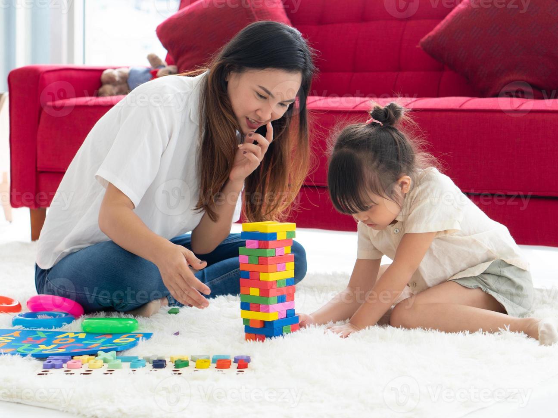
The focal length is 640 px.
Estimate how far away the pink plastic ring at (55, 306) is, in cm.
127.7
